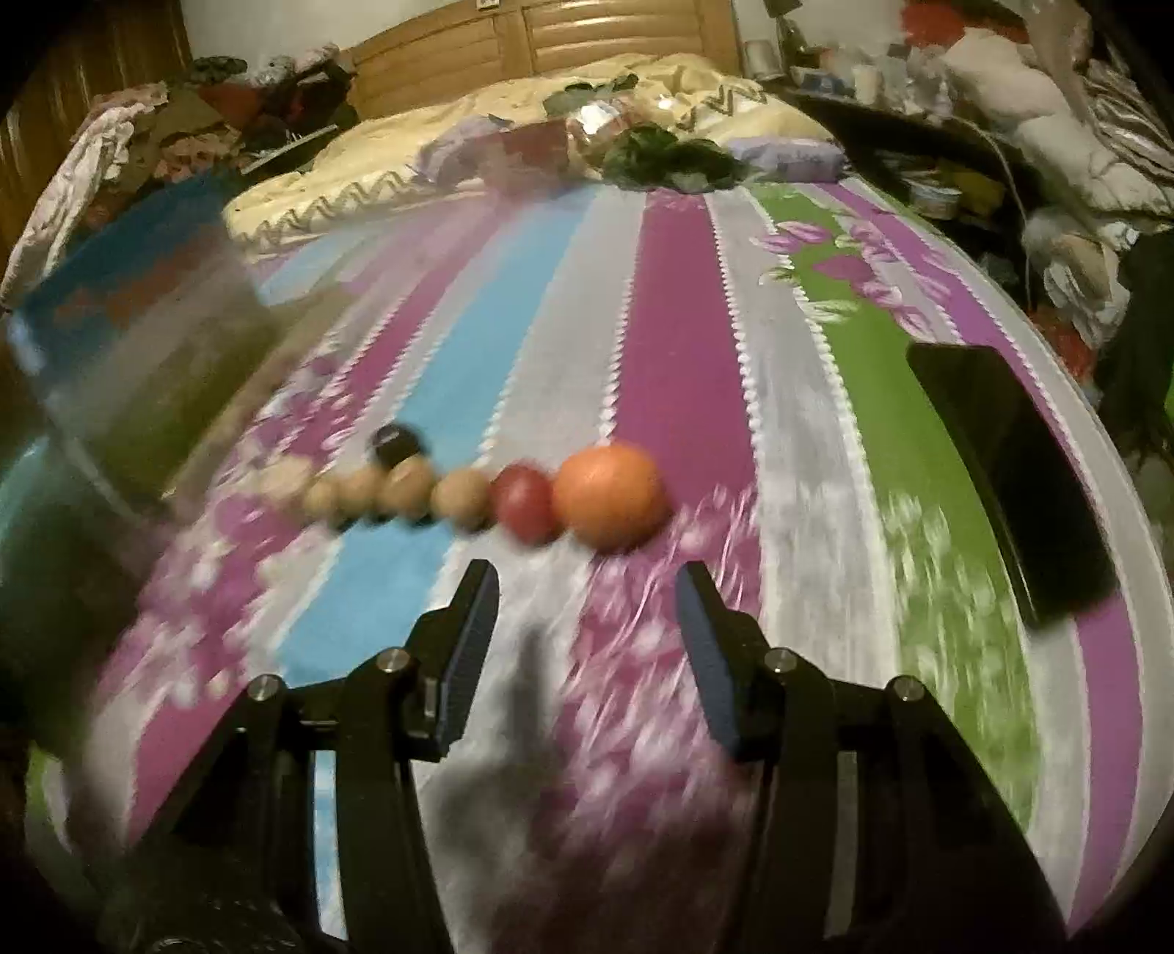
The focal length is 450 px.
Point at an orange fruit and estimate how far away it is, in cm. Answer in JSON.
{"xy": [609, 492], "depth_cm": 14.9}
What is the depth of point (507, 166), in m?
0.438
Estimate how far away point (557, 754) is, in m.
0.117
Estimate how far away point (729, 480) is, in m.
0.171
